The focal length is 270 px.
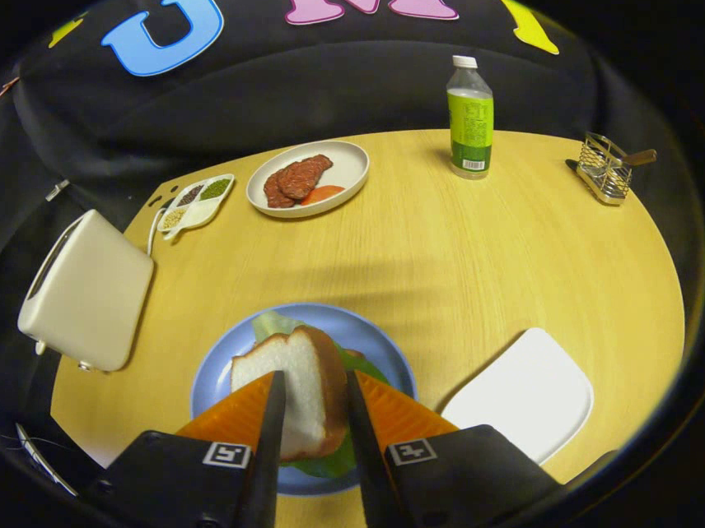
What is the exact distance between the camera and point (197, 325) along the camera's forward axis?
0.902ft

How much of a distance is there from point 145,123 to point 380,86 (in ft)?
1.929

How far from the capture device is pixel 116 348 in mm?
226

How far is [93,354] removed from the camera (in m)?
0.193

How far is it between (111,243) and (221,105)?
0.435 m

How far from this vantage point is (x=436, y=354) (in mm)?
219

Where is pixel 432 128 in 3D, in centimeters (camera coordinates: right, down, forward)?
(19.5, -35.3, 52.8)

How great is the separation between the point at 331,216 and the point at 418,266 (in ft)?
0.469

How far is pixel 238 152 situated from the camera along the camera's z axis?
0.582 meters

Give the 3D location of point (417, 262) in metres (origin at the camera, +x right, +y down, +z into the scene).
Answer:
(0.070, -0.002, 0.285)

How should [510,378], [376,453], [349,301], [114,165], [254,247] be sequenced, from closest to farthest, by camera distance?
1. [376,453]
2. [510,378]
3. [349,301]
4. [254,247]
5. [114,165]

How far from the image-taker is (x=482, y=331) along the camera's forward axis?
22.4 centimetres

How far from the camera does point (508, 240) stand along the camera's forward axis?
0.931 feet

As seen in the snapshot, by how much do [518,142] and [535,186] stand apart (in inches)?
7.22

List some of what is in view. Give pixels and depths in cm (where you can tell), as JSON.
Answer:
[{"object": "wire holder", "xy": [607, 170]}, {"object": "white tray", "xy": [522, 396], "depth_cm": 17.0}, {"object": "cream toaster", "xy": [90, 289], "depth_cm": 20.6}, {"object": "green-labelled bottle", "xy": [469, 121], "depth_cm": 27.4}, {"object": "blue plate", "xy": [213, 384], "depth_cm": 20.1}, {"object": "round wooden table", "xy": [440, 252], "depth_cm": 29.0}]

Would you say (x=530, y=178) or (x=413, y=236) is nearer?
(x=413, y=236)

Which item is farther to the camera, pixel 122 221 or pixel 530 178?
pixel 122 221

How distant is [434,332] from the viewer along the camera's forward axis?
0.232 meters
